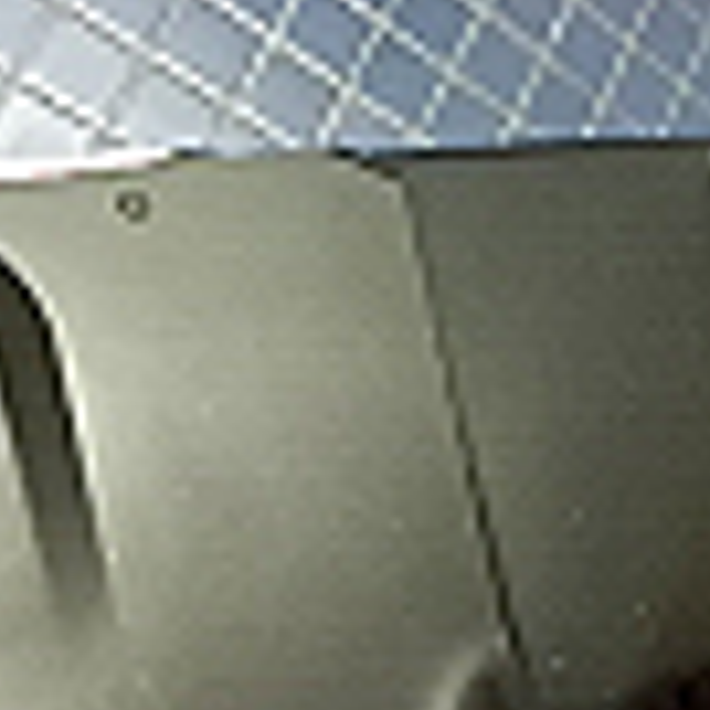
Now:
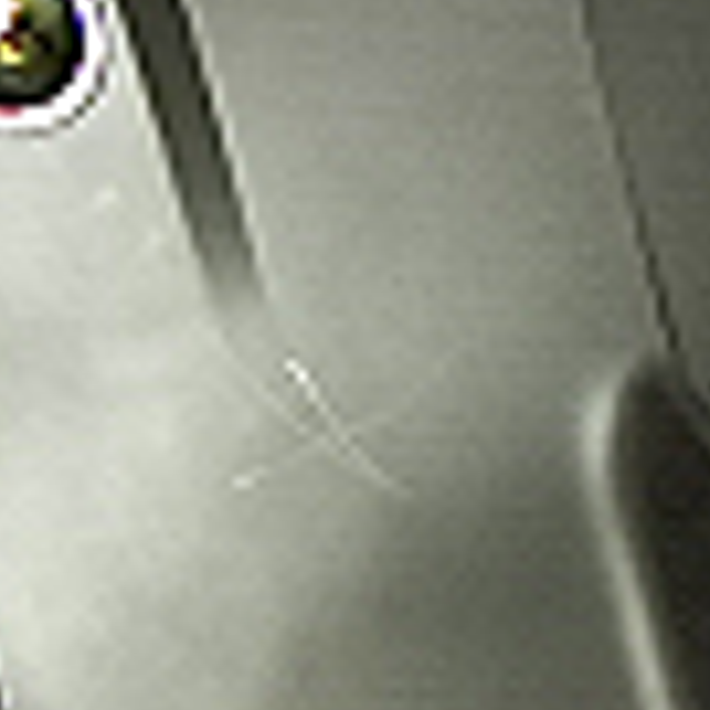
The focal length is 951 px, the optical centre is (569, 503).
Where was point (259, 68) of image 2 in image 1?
[123, 392]
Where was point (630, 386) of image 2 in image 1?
[470, 685]
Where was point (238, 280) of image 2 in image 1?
[89, 597]
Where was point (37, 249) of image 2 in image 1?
out of view
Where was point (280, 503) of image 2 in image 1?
out of view
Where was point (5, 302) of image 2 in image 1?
out of view
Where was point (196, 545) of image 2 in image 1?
out of view
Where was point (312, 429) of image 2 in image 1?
out of view
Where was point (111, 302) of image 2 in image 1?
out of view
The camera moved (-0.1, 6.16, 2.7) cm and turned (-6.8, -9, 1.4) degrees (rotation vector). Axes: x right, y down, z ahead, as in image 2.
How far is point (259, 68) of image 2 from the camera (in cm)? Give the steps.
Match in image 1: (123, 392)
Lens distortion: small
With the camera's turn undone = (123, 392) rotated by (6.8, 9, -1.4) degrees = (284, 294)
Parallax in y = 294 - 68 = 226 px
Pixels from centre = 294 - 503 = -209 px
Depth = (focal length × move down - pixels from centre × move ahead) / parallax = (951 × 6.16 - (-209) × 2.7) / 226 = (5858.16 - (-564.3)) / 226 = 6422.46 / 226 = 28.4 cm
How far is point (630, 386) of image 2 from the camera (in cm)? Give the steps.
Match in image 1: (470, 685)
Lens distortion: small
With the camera's turn undone = (470, 685) rotated by (6.8, 9, -1.4) degrees = (623, 570)
Parallax in y = 570 - 386 = 184 px
Pixels from centre = 570 - 503 = 67 px
Depth = (focal length × move down - pixels from centre × move ahead) / parallax = (951 × 6.16 - 67 × 2.7) / 184 = (5858.16 - 180.9) / 184 = 5677.26 / 184 = 30.9 cm
